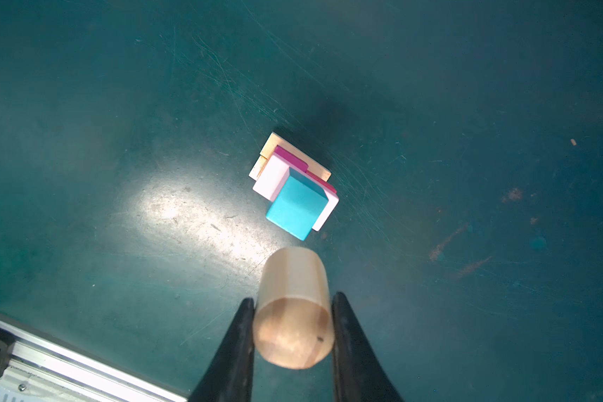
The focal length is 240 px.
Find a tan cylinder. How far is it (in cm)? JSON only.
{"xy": [292, 317], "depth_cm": 8.0}
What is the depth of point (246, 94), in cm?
24.8
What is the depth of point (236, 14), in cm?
23.2
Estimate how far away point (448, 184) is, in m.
0.269
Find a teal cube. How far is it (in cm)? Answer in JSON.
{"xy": [301, 200], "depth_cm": 14.8}
